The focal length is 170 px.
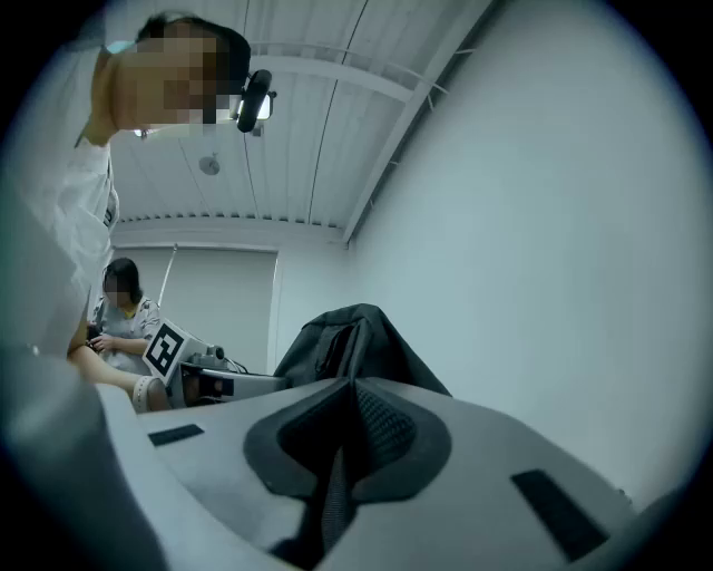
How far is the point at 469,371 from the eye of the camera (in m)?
0.60

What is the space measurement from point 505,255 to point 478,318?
273 millimetres

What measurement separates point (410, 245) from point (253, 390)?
1137 mm

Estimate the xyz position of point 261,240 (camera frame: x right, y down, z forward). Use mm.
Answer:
(-1199, -559, 1901)

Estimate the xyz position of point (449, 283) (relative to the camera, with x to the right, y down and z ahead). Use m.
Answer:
(0.461, -0.006, 0.781)

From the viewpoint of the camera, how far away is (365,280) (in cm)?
173.9

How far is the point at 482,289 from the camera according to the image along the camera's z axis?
604mm

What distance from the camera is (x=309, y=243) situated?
2.09 meters

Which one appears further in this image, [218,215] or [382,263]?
[218,215]

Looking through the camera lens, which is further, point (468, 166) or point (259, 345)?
point (259, 345)

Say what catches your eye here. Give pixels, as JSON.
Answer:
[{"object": "backpack", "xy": [347, 339]}]

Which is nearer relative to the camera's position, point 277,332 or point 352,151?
point 352,151

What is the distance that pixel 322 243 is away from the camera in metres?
2.15

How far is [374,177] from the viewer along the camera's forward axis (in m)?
1.39

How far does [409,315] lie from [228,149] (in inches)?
79.87

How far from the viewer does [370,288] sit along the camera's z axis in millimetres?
1628

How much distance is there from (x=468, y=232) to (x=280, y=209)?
77.21 inches

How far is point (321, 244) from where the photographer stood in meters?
2.14
